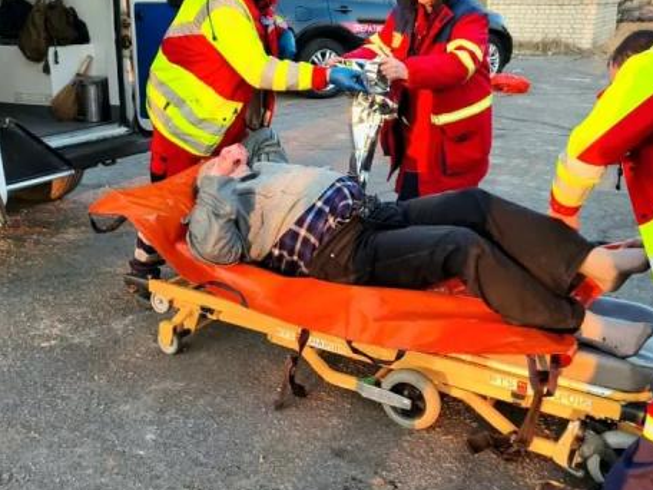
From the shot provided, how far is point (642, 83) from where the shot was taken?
191cm

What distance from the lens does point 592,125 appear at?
2.03m

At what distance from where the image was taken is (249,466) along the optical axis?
2431 millimetres

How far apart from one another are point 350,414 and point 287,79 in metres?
1.36

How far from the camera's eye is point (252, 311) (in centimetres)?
269

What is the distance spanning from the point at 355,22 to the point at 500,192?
5.13 m

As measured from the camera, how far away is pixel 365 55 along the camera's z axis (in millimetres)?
3274

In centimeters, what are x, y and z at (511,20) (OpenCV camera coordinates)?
(487, -589, 1859)

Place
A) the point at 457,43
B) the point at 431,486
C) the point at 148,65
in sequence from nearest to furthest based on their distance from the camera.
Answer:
the point at 431,486
the point at 457,43
the point at 148,65

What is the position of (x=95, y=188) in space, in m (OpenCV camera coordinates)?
(-1.81, -0.45, 5.60)

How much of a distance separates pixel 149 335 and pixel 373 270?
1.22 meters

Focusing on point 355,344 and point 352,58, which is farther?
point 352,58

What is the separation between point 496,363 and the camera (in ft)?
7.72

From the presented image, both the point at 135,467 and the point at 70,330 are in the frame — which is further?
the point at 70,330

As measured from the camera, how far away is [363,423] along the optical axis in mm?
2669

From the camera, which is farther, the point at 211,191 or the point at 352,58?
the point at 352,58

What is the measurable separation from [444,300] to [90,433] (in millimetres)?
1332

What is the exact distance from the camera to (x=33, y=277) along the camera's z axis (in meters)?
3.91

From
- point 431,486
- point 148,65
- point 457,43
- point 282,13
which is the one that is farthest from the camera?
point 282,13

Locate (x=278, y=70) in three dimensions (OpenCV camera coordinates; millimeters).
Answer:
(-200, -725, 2951)

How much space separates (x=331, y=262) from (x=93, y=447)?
3.43ft

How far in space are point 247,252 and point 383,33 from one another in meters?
1.32

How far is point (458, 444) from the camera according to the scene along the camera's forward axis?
8.36 ft
